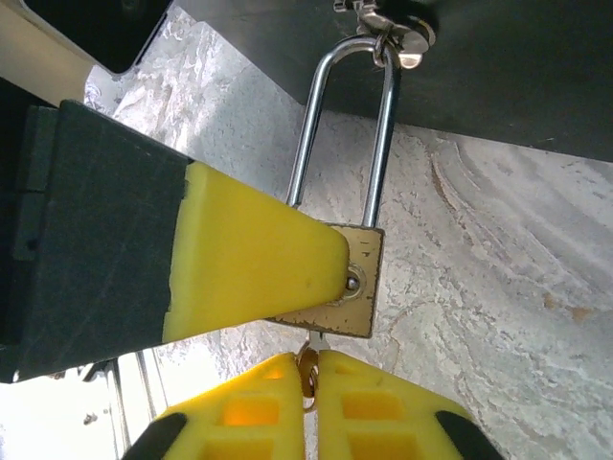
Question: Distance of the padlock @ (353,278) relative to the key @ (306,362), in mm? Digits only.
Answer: 22

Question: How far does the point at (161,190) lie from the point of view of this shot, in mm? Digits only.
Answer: 72

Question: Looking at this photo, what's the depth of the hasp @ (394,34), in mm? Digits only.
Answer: 102

